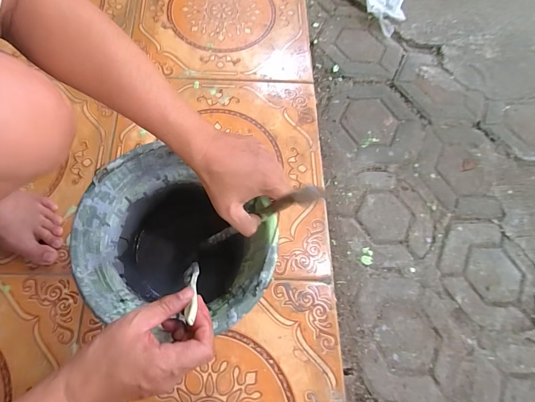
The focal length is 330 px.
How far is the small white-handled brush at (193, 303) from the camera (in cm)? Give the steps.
Opposite edges: (192, 263), (188, 326)
True size across the view ~ 7.2 cm
Apparent size = sqrt((192 - 188)**2 + (326 - 263)**2) = 63 px
Distance from the camera = focal length * true size / apparent size = 330 * 7.2 / 63 = 37.7 cm
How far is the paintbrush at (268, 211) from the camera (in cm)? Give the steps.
Opposite edges: (200, 245), (324, 191)
True size across the view ~ 16.9 cm
Apparent size = sqrt((324 - 200)**2 + (245 - 191)**2) = 135 px
Distance from the camera = focal length * true size / apparent size = 330 * 16.9 / 135 = 41.3 cm
